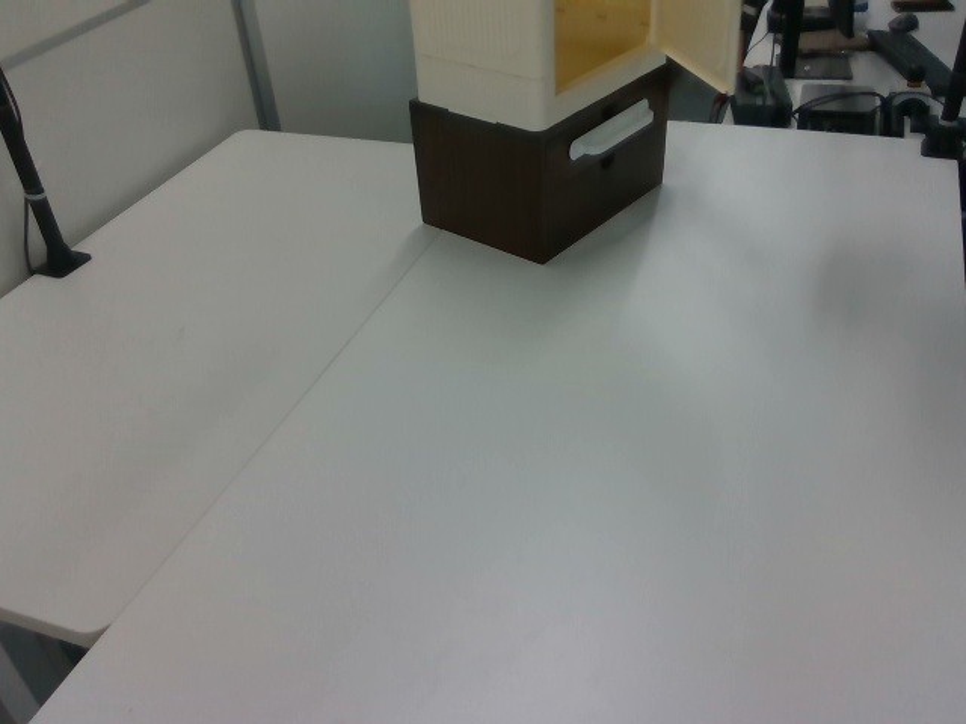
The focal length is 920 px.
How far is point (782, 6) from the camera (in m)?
1.26
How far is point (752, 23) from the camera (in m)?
1.20
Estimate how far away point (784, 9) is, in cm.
125.7
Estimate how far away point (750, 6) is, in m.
1.18
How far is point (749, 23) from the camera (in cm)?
119.3
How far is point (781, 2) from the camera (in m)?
1.25
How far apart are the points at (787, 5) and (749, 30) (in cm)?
9.3
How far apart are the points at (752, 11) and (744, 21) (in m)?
0.02
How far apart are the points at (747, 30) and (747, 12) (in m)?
0.03
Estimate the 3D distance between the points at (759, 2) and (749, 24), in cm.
4.1
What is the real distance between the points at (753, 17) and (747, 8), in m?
0.01
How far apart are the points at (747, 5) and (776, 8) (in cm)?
10.5
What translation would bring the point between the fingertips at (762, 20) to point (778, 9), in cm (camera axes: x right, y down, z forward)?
2.8, -2.3, 2.4
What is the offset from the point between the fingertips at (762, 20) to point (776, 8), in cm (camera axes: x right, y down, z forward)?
2.6, -2.6, 2.5
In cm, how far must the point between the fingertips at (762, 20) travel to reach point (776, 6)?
4.4
